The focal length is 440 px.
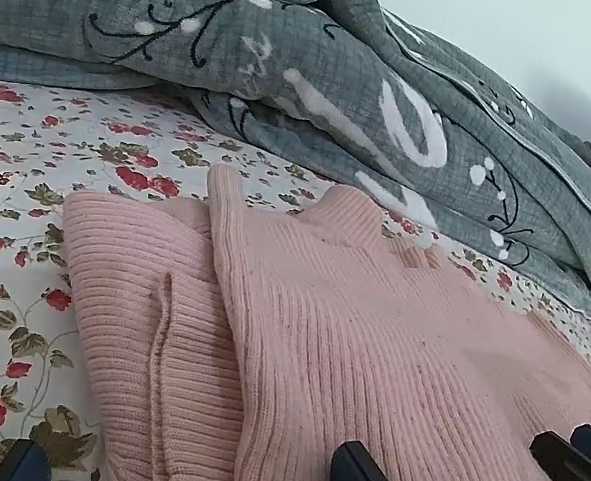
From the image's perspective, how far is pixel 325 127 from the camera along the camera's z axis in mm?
382

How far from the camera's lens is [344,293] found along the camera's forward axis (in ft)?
0.590

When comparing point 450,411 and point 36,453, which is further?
point 450,411

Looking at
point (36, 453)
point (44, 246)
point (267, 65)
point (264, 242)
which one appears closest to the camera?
point (36, 453)

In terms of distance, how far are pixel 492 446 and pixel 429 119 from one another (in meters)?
0.331

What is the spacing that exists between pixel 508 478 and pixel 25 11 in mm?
404

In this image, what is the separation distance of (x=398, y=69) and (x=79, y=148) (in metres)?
0.300

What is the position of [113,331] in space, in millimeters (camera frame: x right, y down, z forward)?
(-50, 25, 114)

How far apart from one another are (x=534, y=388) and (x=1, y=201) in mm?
292

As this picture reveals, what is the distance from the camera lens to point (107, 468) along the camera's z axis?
0.090 metres

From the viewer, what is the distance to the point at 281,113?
385 mm

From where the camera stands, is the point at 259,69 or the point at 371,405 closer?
the point at 371,405

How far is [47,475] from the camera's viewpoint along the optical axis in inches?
3.30

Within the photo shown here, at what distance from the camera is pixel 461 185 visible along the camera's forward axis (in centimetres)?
42.6

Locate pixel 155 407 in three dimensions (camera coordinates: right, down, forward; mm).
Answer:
(-34, 41, 100)

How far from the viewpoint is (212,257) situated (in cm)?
15.2

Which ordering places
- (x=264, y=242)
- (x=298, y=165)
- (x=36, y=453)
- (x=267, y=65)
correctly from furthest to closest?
(x=298, y=165) → (x=267, y=65) → (x=264, y=242) → (x=36, y=453)

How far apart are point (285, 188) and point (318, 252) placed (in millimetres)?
127

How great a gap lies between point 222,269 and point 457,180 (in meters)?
0.345

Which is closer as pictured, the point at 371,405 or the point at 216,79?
the point at 371,405

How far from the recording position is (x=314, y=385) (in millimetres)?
120

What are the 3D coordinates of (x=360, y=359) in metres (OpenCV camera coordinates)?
(0.021, 0.036, 0.136)

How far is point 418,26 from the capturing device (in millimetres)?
674
